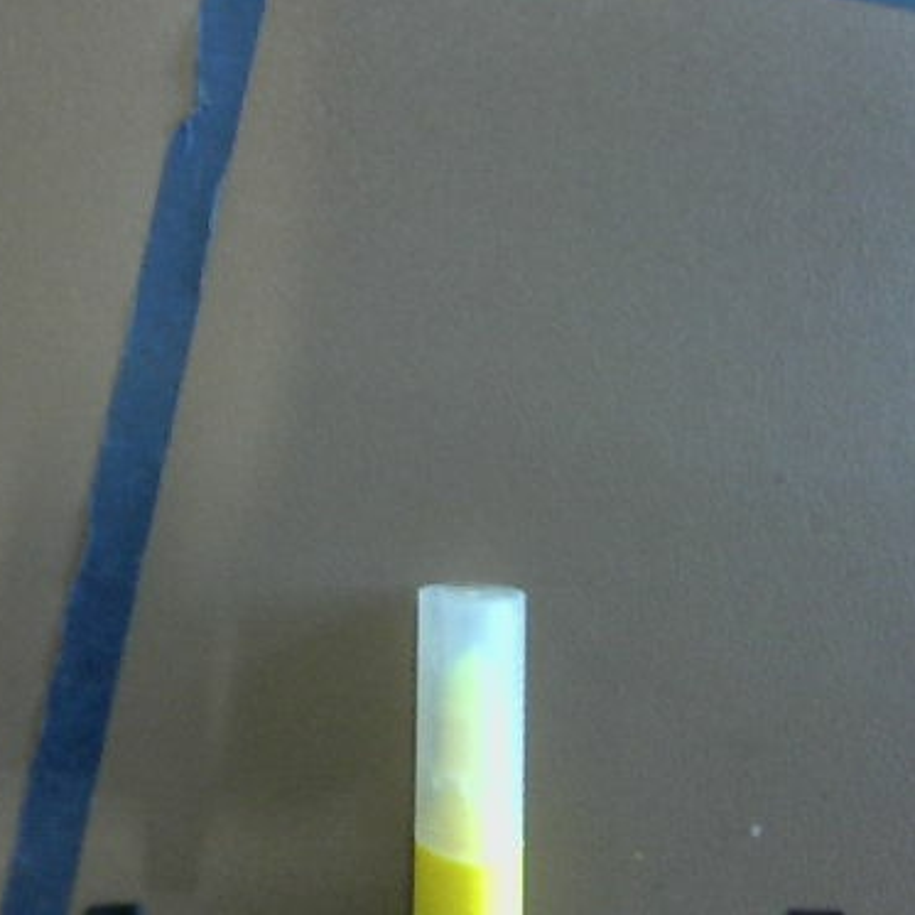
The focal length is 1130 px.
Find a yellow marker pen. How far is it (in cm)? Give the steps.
Location: (472, 744)
Opposite edges: (416, 749), (524, 750)
Apparent size = sqrt((524 - 416)^2 + (750 - 749)^2) = 108 px
Physical size ≈ 1.6 cm
Distance from the camera = focal length * physical size / apparent size = 1130 * 1.6 / 108 = 16.7 cm
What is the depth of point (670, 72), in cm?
18.0
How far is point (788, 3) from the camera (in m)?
0.181
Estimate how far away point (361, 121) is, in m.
0.179
